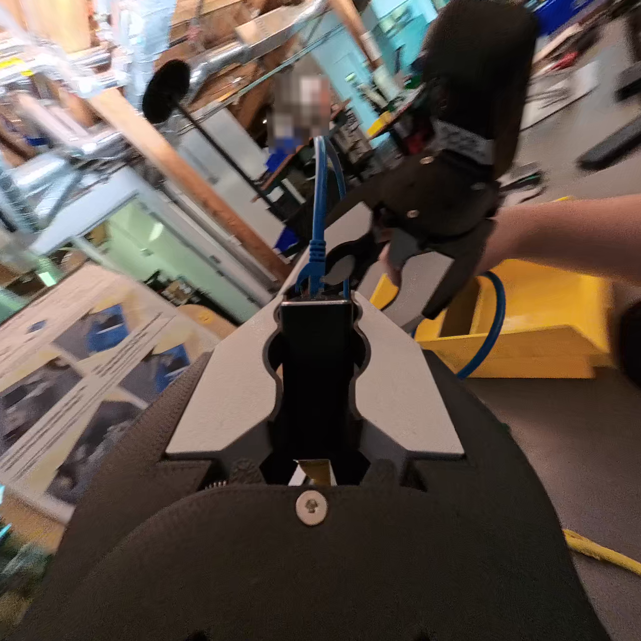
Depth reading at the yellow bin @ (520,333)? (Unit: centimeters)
The yellow bin @ (520,333) sits about 25.9 centimetres away.

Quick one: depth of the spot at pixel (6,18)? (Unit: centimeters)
The camera is 201.5 centimetres from the spot at pixel (6,18).

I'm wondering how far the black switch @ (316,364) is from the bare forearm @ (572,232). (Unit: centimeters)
That's roughly 23.1 centimetres.

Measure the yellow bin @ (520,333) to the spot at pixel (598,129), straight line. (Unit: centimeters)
~68.8 centimetres

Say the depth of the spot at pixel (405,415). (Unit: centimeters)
I'd say 7.2 centimetres.

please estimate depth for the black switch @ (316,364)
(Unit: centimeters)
Approximately 10.5 centimetres.

